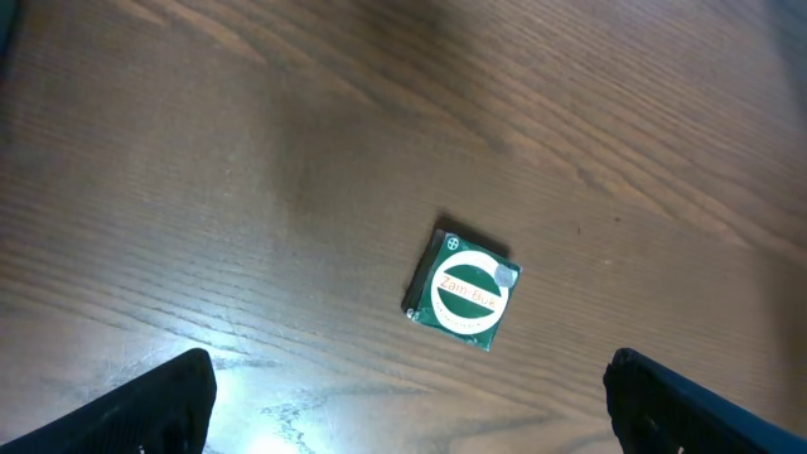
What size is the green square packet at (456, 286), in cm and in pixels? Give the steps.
Physical size ≈ 6.6 cm
Edge pixels: (416, 270), (506, 307)
Size in the image = √((506 − 416)² + (307 − 270)²) = 97 px
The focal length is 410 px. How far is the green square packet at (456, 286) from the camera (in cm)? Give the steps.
Distance from the camera = focal length × physical size ÷ size in the image = 410 × 6.6 ÷ 97 = 27.9 cm
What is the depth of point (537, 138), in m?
0.314
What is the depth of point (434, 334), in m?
0.290
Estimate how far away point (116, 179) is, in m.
0.233
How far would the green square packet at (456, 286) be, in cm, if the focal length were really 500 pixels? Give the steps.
Distance from the camera = focal length × physical size ÷ size in the image = 500 × 6.6 ÷ 97 = 34.0 cm
